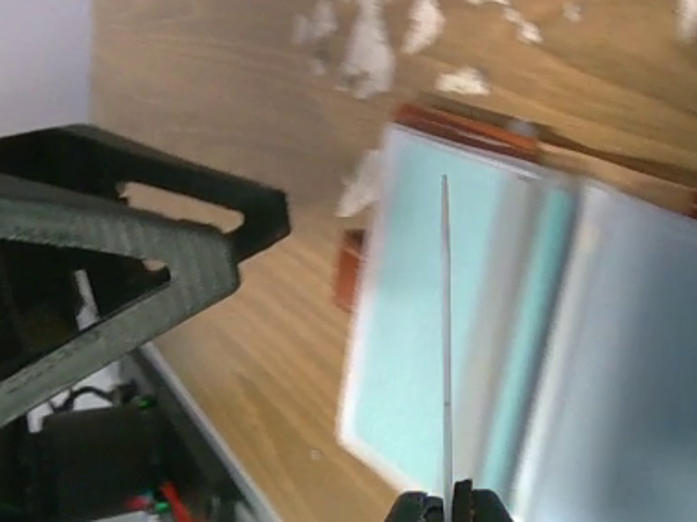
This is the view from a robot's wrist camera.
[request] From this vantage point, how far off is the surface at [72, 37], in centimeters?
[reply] 62.4 cm
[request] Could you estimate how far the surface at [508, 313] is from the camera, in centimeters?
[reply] 15.7 cm
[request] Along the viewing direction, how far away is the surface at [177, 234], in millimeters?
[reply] 174 mm
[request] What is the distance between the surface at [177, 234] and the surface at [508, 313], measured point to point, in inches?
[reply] 3.1 in
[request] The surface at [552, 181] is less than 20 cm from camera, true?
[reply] yes
